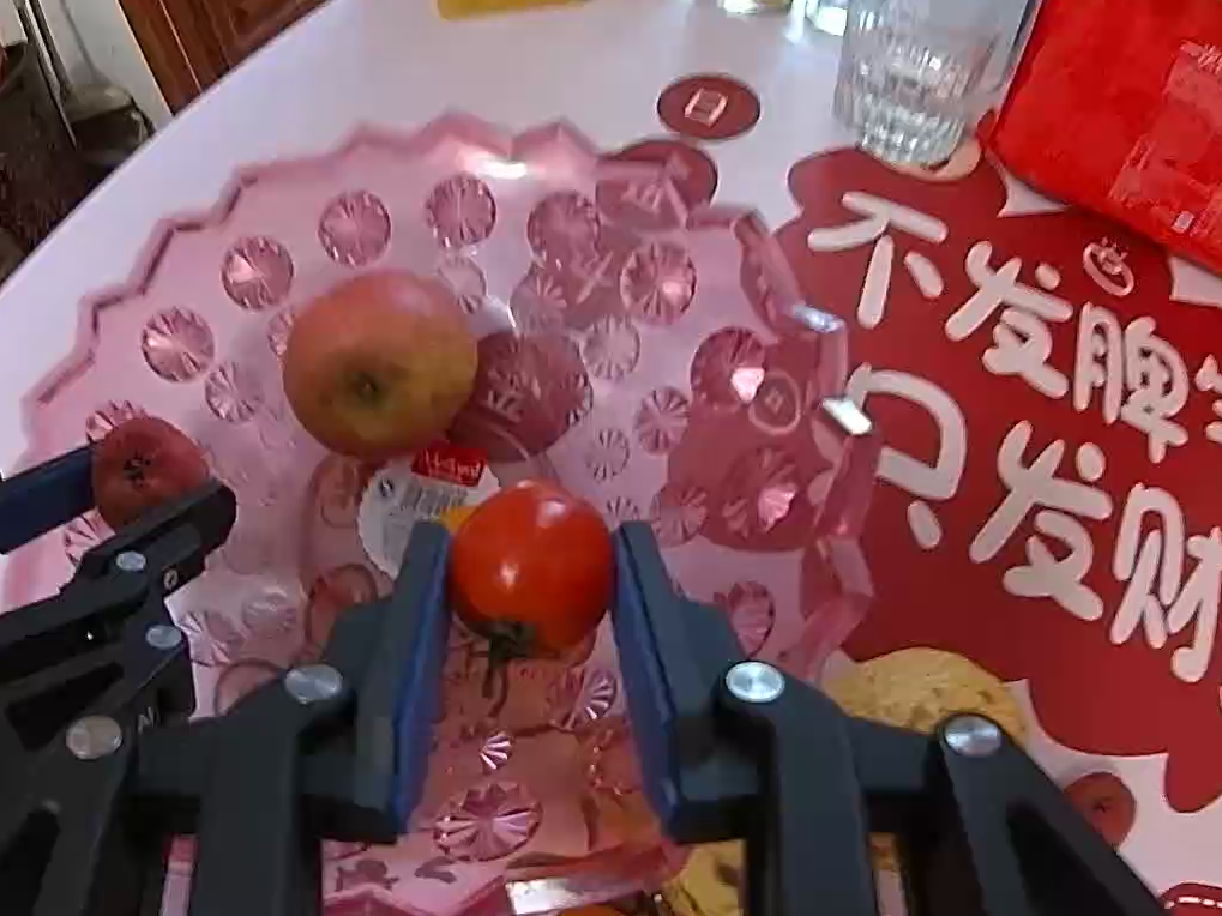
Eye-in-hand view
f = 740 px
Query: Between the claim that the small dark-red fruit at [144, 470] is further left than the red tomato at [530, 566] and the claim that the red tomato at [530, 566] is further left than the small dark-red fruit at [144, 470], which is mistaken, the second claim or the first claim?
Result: The second claim.
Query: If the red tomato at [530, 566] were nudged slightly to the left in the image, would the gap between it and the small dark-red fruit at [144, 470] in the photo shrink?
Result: Yes.
